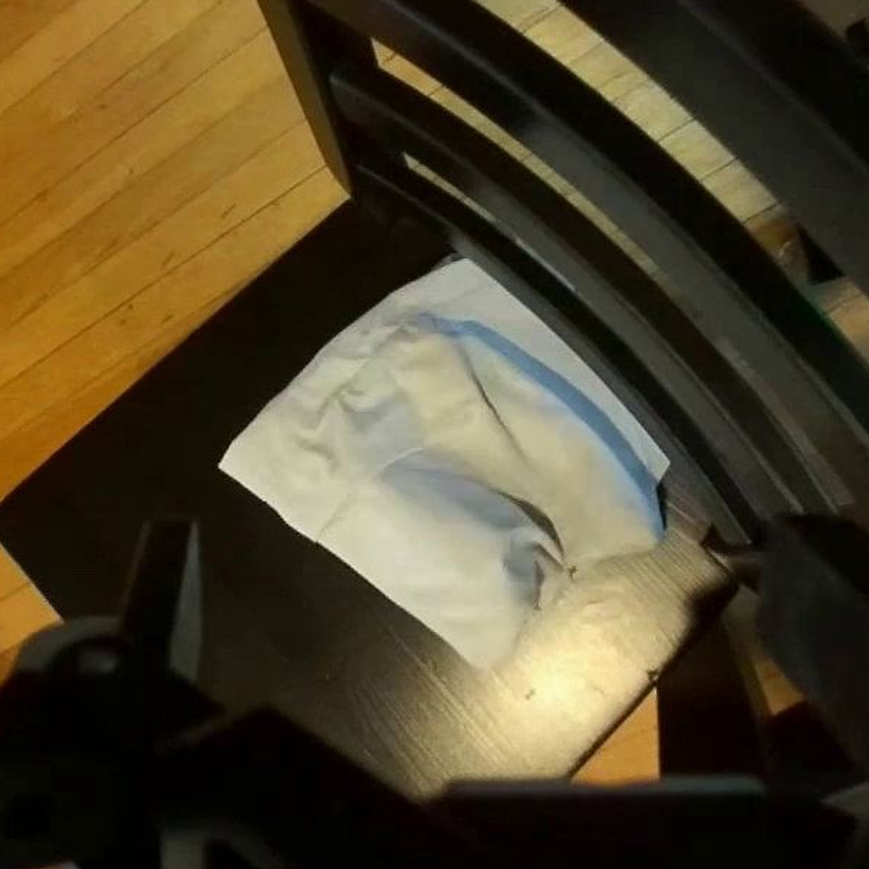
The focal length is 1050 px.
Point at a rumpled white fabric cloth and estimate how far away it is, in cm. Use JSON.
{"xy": [424, 458], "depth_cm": 74.5}
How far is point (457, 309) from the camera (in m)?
0.747
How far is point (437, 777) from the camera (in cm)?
79.6
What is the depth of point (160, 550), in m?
0.143
